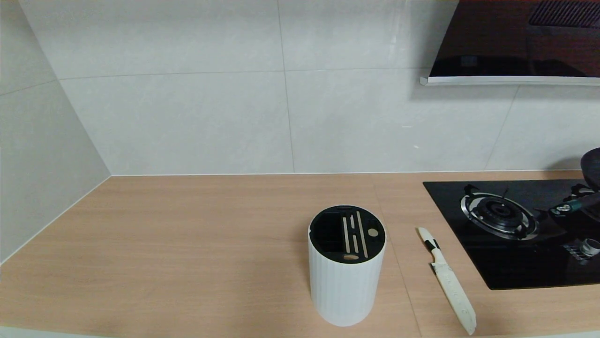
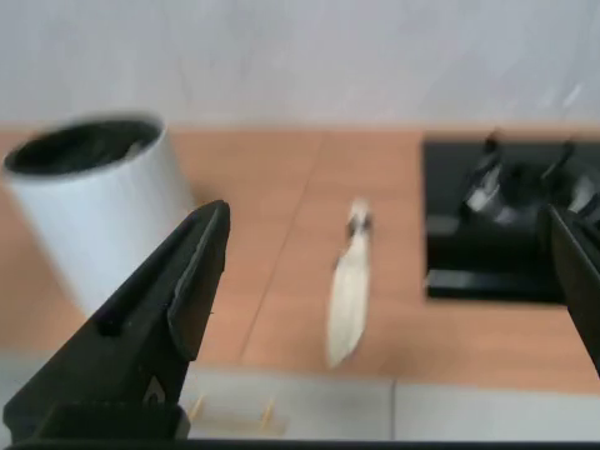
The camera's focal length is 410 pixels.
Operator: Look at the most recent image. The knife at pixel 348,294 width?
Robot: 45 millimeters
